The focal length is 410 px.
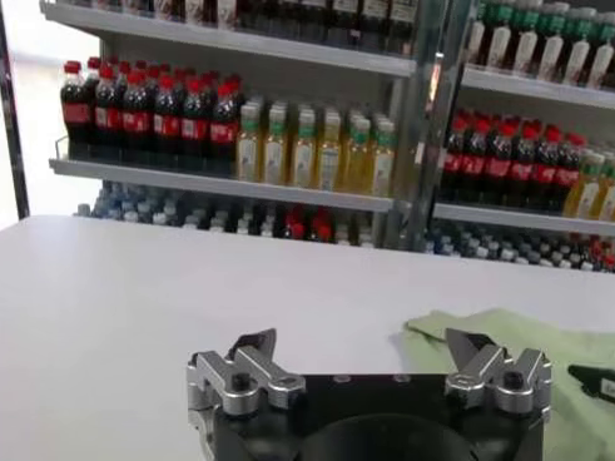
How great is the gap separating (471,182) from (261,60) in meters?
0.75

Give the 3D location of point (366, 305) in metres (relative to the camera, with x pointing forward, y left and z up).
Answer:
(0.468, -0.068, -0.085)

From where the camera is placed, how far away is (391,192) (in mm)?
1128

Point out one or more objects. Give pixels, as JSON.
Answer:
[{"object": "shirt", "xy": [540, 341]}]

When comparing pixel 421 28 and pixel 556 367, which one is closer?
pixel 556 367

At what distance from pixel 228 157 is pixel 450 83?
0.58 m

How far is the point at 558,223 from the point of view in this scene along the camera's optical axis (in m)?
1.14

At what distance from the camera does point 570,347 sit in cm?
42.2

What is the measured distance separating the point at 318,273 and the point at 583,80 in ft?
3.42

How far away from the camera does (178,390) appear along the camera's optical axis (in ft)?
1.07

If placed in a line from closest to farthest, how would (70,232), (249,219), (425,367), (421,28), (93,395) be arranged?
1. (93,395)
2. (425,367)
3. (70,232)
4. (421,28)
5. (249,219)

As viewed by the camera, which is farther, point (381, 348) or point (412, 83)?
point (412, 83)

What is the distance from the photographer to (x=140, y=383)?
0.33 meters

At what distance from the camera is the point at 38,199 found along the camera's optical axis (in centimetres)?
176.0

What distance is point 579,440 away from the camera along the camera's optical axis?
31.1cm

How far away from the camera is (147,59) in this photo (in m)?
1.32

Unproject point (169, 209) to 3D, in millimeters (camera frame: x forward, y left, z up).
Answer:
(1210, 390, 58)

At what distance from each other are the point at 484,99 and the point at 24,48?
1.64 m
